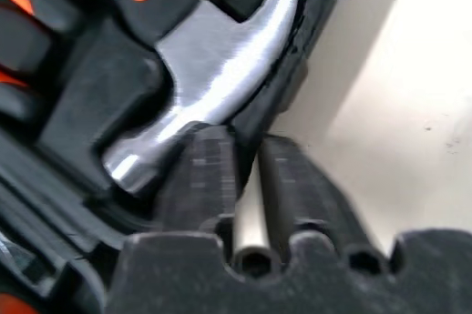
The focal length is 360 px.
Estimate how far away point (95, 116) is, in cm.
9.2
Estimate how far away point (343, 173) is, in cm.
11.3
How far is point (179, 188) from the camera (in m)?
0.07
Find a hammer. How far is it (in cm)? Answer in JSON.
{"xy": [220, 77], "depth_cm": 9.0}
